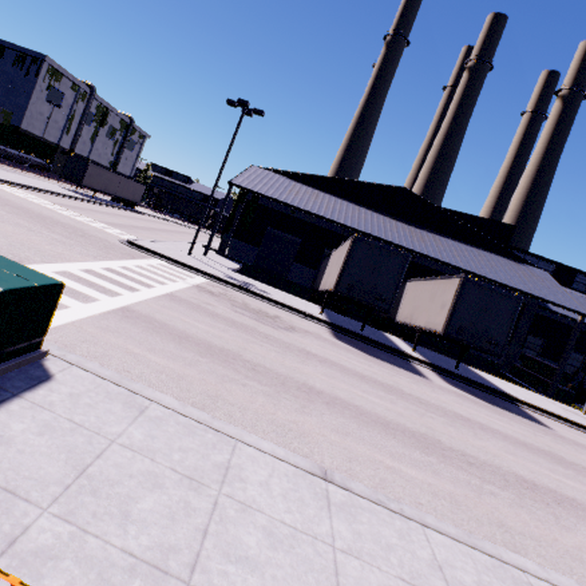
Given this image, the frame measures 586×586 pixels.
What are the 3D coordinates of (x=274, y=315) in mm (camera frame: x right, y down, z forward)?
(-864, 880, 18747)

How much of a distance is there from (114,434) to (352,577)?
275 centimetres

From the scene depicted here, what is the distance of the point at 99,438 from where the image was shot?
4.60 meters

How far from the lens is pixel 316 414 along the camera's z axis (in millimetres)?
9057

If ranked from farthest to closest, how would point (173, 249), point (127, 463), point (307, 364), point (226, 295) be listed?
point (173, 249), point (226, 295), point (307, 364), point (127, 463)

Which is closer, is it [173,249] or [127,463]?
[127,463]

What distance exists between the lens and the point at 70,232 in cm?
1820

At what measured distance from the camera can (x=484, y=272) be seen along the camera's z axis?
97.8 ft

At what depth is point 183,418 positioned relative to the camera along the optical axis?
5852mm

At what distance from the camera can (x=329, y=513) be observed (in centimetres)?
528

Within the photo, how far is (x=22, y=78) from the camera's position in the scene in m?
54.0

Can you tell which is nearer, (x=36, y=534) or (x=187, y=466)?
(x=36, y=534)

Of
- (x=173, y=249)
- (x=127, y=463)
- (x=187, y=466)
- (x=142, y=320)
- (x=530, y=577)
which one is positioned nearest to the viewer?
(x=127, y=463)

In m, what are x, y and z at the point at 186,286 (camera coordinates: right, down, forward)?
(-4.28, -0.27, 16.74)

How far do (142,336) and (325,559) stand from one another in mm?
5992

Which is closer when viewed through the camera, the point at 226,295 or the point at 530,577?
the point at 530,577

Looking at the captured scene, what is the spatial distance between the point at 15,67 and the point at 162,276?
196 ft

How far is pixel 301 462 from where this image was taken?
20.0ft

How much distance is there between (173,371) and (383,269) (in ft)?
43.6

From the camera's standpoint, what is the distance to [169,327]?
34.5ft

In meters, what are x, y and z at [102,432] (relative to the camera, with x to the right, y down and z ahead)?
(-2.11, 1.52, 4.71)

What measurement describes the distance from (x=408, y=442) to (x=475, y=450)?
2557 millimetres

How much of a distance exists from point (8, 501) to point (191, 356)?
5.86 meters
